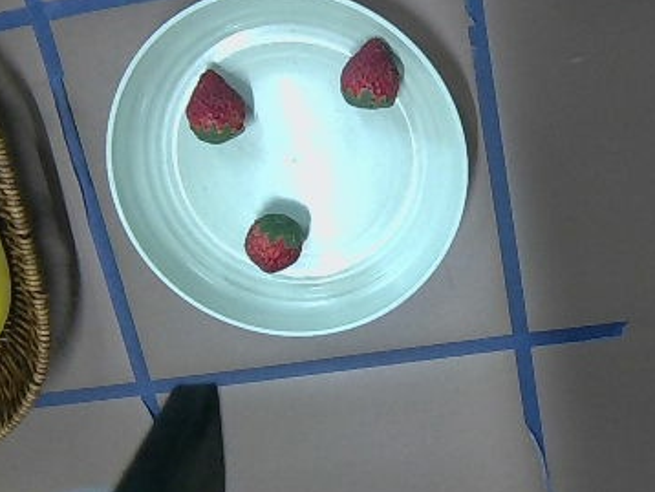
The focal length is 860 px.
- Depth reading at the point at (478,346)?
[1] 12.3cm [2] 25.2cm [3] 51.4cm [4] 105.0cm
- [3] 51.4cm
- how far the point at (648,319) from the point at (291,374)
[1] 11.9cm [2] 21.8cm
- [2] 21.8cm
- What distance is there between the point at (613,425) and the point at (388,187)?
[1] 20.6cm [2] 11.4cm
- [1] 20.6cm
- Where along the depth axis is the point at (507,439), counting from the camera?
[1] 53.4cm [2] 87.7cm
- [1] 53.4cm
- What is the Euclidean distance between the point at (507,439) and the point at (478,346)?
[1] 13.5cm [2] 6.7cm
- [2] 6.7cm
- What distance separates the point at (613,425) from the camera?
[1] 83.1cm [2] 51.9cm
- [2] 51.9cm
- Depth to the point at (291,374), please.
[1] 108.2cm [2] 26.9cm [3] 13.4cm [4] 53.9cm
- [4] 53.9cm
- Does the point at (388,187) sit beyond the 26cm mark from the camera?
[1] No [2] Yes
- [2] Yes
